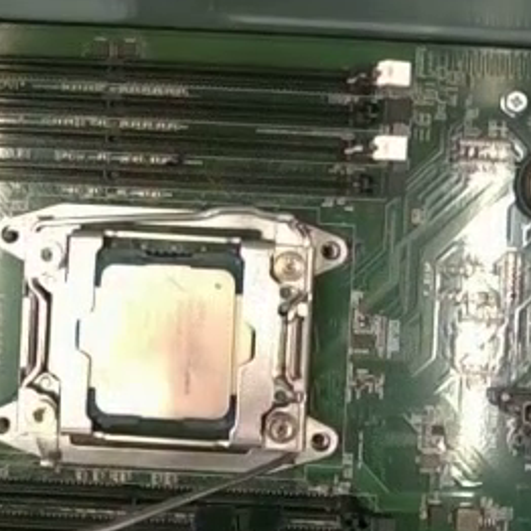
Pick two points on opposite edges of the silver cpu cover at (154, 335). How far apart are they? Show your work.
Actual span ≈ 8.2 cm
Endpoints: (23, 329), (309, 344)
Apparent span = √((309 − 23)² + (344 − 329)²) = 286 px
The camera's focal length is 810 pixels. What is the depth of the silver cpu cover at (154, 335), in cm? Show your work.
Depth = focal length × actual span / apparent span = 810 × 8.2 / 286 = 23.2 cm
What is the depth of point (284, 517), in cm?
23.2
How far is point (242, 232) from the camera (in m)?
0.233
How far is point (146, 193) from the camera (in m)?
0.236
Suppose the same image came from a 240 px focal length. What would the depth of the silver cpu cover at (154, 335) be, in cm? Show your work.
Depth = focal length × actual span / apparent span = 240 × 8.2 / 286 = 6.9 cm
